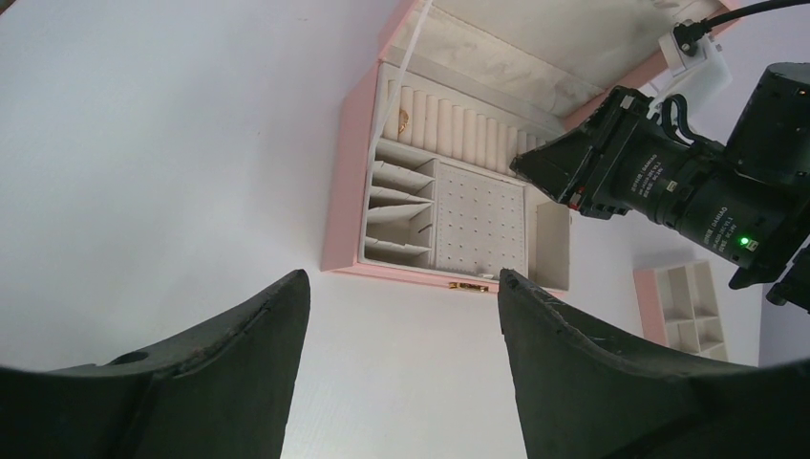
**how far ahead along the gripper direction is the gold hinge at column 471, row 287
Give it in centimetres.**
That'd be 10.7 centimetres.

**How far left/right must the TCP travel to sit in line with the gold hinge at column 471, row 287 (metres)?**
Should be 0.058 metres right.

